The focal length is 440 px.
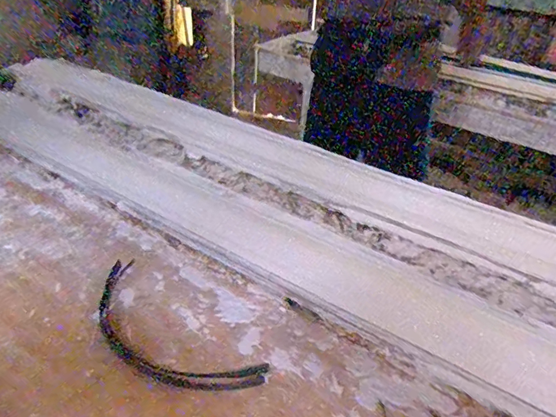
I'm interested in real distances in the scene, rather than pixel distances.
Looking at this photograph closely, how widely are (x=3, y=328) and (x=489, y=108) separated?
127.6 centimetres

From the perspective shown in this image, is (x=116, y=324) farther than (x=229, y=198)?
No

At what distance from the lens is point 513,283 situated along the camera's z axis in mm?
525

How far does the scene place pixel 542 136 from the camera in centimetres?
122.7

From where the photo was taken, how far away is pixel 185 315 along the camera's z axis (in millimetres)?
497

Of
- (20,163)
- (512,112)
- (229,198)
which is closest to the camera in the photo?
(229,198)

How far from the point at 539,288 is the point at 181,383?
419 mm

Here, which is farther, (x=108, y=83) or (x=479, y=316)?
(x=108, y=83)

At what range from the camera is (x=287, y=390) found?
1.389 ft

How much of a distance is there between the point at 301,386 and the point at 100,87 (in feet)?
2.611

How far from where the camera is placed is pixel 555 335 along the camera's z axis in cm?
45.4

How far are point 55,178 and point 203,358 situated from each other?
0.414m

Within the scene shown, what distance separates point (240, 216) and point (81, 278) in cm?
21.7

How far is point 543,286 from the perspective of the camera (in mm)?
510

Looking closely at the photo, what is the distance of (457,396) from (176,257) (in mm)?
364

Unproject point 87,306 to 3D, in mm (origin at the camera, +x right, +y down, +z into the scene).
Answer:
(-219, 112, 499)

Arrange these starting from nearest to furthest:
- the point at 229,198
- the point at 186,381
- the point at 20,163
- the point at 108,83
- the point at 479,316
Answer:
the point at 186,381 < the point at 479,316 < the point at 229,198 < the point at 20,163 < the point at 108,83

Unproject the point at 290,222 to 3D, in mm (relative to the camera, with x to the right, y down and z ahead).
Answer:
(17, 19, 589)

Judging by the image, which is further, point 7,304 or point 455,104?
point 455,104

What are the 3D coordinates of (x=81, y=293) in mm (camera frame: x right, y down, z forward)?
(-233, 101, 515)

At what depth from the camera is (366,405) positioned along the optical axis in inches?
16.48

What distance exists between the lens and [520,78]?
4.057ft

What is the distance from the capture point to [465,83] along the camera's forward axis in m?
1.253
